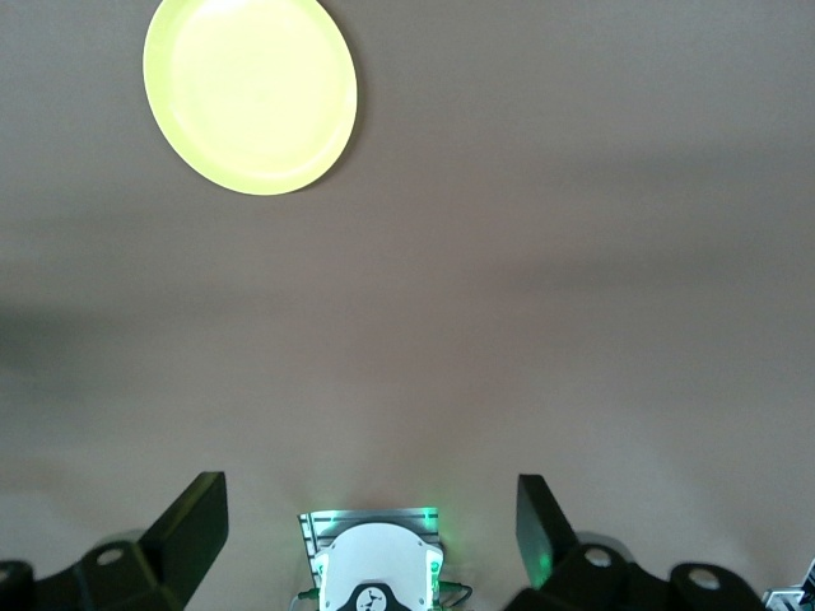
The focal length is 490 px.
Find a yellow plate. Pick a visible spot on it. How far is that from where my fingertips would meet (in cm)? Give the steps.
Where the fingertips would meet: at (378, 486), depth ≈ 16.4 cm
Yellow plate: at (250, 92), depth ≈ 44.4 cm
Forward = object depth − fingertip depth = 44.4 − 16.4 = 28.0 cm
Right of the fingertips ≈ -13.5 cm
Down from the fingertips ≈ -25.5 cm
Distance = √(forward² + right² + down²) = √(28.0² + (-13.5)² + (-25.5)²) = 40.2 cm
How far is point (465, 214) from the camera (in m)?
0.500
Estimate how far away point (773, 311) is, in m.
0.552
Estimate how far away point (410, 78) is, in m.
0.443
